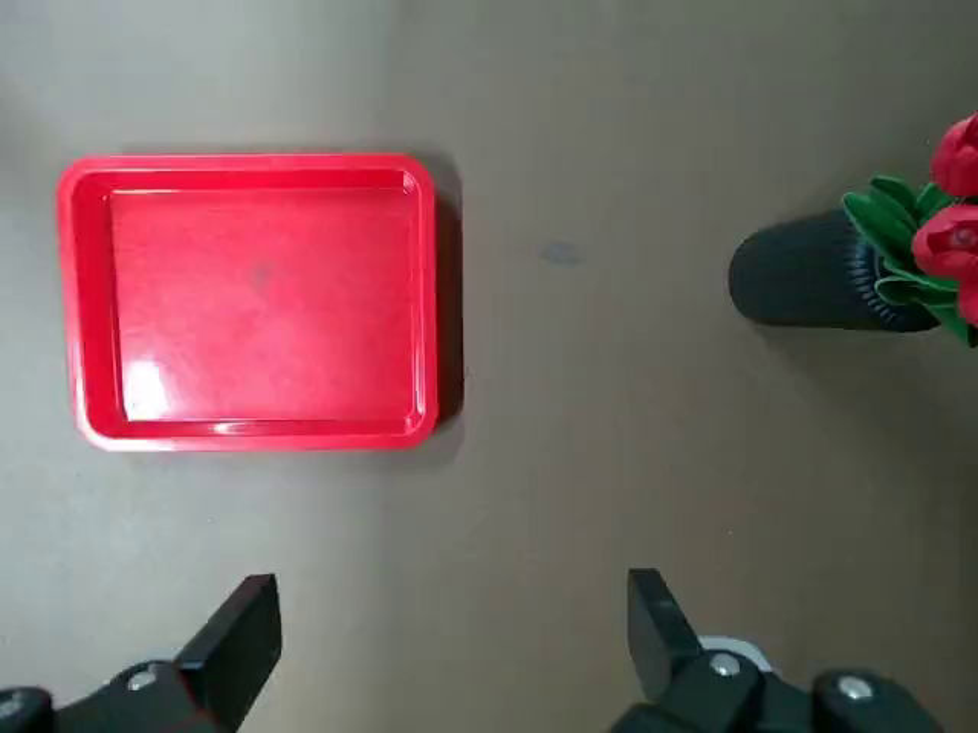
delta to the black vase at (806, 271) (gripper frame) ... 240 millimeters right, 94 millimeters up and 292 millimeters forward
